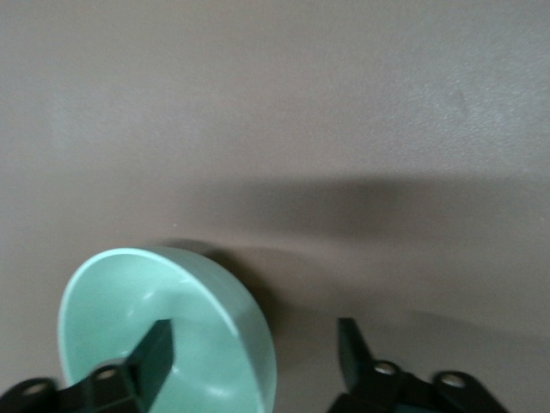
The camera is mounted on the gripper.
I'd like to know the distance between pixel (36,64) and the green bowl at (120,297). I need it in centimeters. 19 cm.
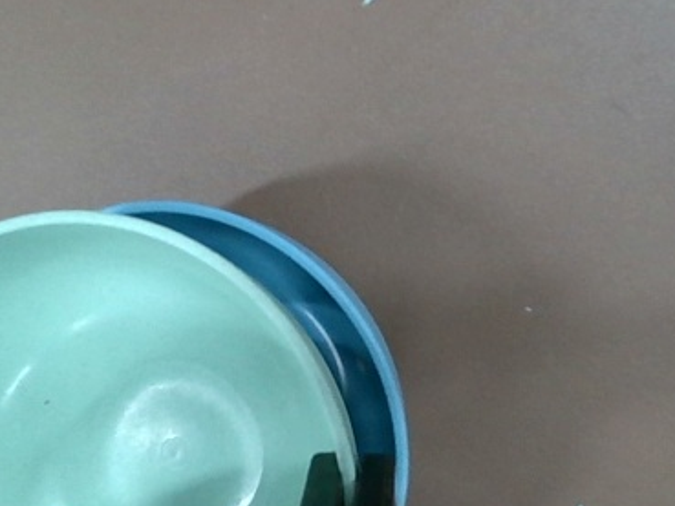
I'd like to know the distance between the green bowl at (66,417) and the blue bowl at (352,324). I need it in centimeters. 8 cm.
